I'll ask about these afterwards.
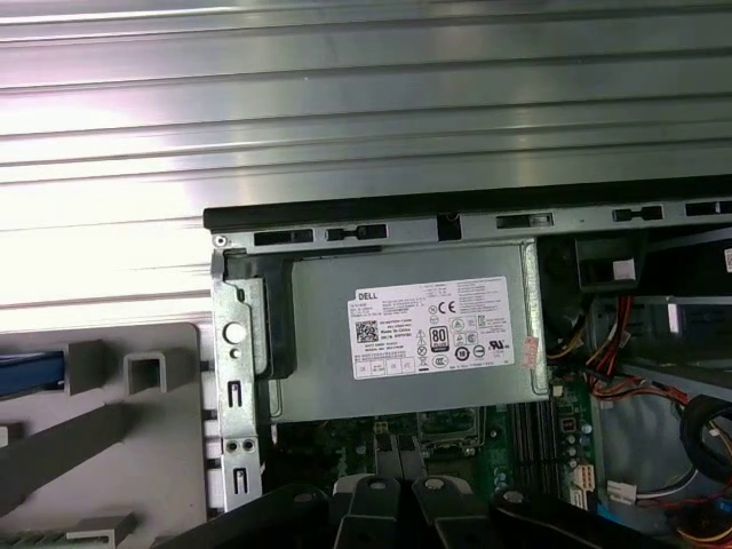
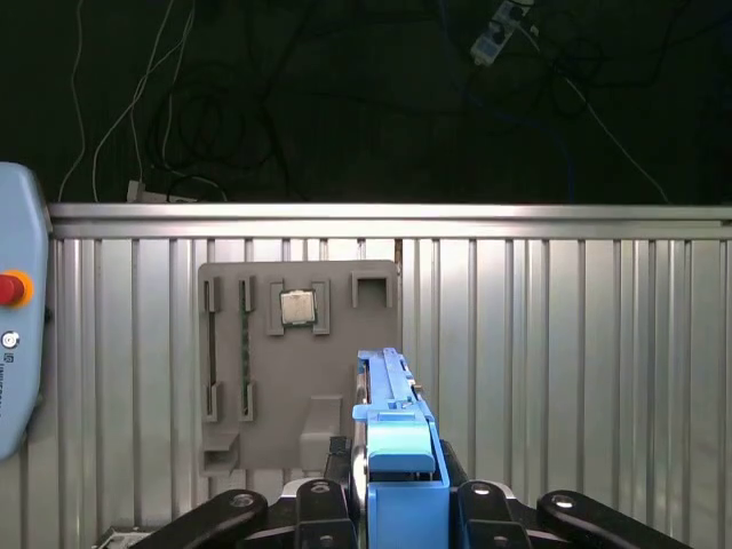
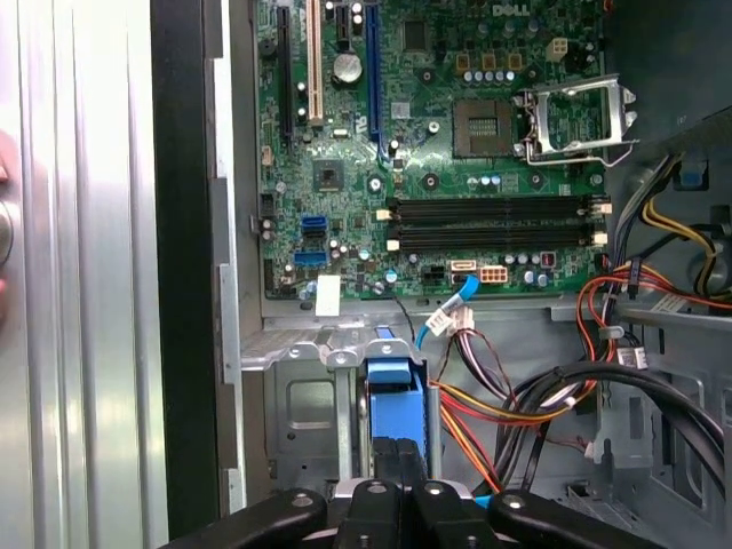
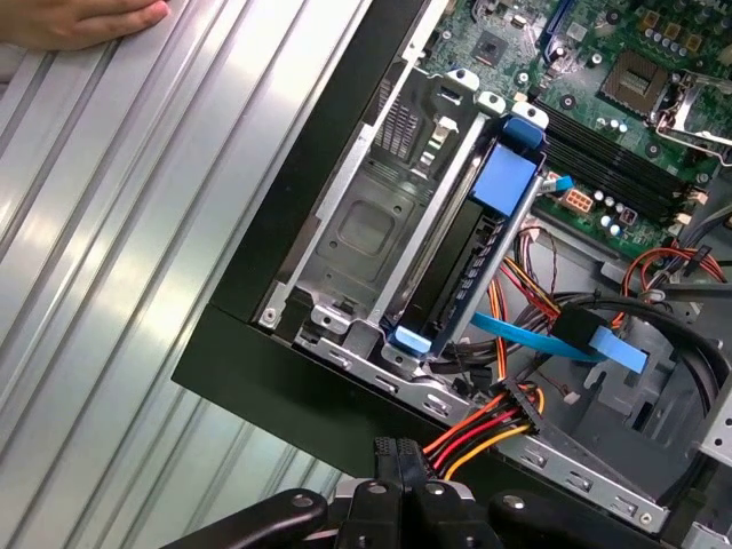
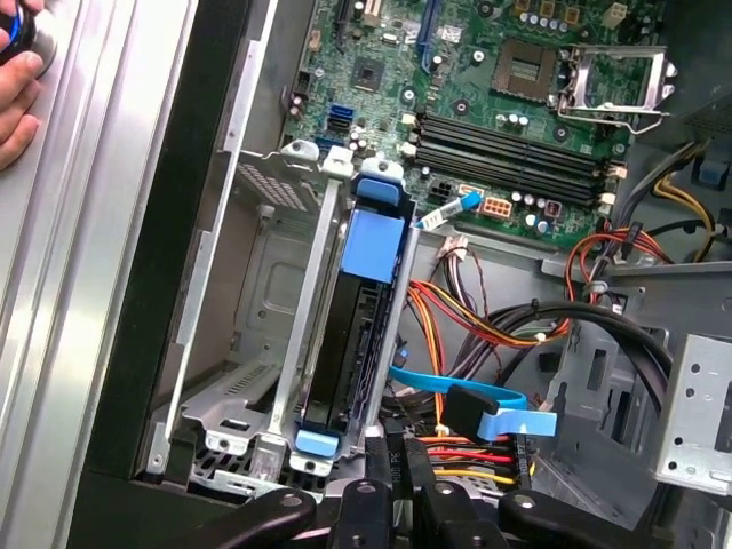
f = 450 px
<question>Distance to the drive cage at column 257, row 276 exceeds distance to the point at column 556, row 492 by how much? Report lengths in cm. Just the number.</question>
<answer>9.0</answer>
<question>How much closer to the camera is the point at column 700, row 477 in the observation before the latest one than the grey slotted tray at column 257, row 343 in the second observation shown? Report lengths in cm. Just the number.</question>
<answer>26.4</answer>
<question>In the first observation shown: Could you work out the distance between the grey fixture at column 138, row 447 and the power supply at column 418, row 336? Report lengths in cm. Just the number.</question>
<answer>27.2</answer>
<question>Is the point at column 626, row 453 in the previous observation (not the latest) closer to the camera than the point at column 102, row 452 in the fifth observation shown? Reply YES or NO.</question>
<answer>NO</answer>
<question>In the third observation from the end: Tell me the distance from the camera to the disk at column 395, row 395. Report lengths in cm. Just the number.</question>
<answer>17.8</answer>
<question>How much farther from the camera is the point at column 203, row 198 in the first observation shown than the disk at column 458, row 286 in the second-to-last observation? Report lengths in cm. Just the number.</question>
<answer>16.9</answer>
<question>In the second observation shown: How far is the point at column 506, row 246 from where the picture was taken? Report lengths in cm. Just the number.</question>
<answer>48.9</answer>
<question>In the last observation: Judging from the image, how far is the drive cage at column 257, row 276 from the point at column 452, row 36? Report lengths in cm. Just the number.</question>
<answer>22.6</answer>
